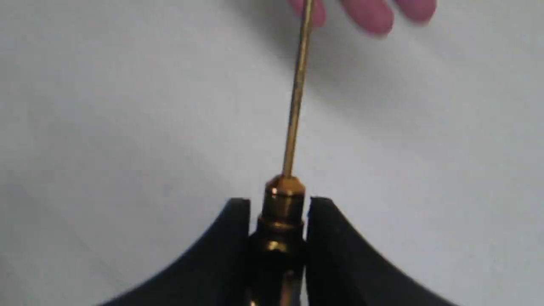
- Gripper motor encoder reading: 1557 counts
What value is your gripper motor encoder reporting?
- 1557 counts
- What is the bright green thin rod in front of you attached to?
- The rod is brownish gold, not green; it joins a wider collar.
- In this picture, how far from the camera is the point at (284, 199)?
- About 4 inches.
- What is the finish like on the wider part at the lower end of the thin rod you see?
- Shiny and metallic-looking, with bright highlights
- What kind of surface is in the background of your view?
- The background is a plain, pale grey or whitish surface.
